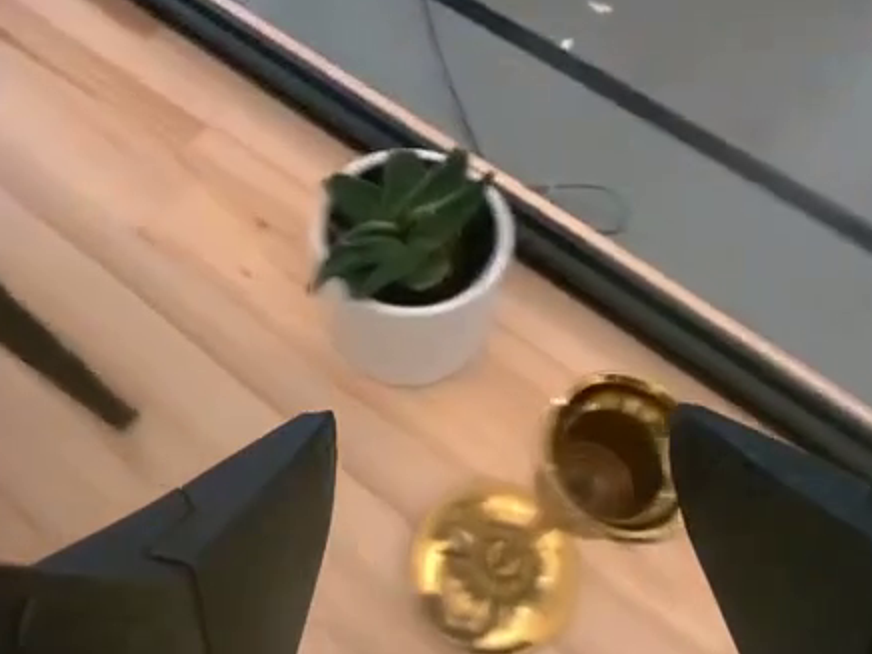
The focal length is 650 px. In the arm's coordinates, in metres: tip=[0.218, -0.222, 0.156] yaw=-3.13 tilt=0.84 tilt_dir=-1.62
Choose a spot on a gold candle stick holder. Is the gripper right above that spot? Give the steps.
Gold candle stick holder: at (491, 559)
Where the gripper would land: (449, 562)
Offset right in the picture ≈ 0.016 m
Offset up in the picture ≈ 0.002 m
Picture right, in the arm's axes = (cos(yaw), sin(yaw)) = (cos(-3.13), sin(-3.13)) = (-1.000, -0.012)
Picture up, in the arm's axes = (-sin(yaw), cos(yaw)) = (0.012, -1.000)
Move = offset right · picture right + offset up · picture up = 0.016 · (-1.000, -0.012) + 0.002 · (0.012, -1.000) = (-0.016, -0.002) m
Goal = tip + move = (0.218, -0.222) + (-0.016, -0.002) = (0.202, -0.224) m
Distance to move = √((-0.016)² + (-0.002)²) = 0.016 m
Lined up (within 0.02 m)? 0.016 < 0.02, so yes
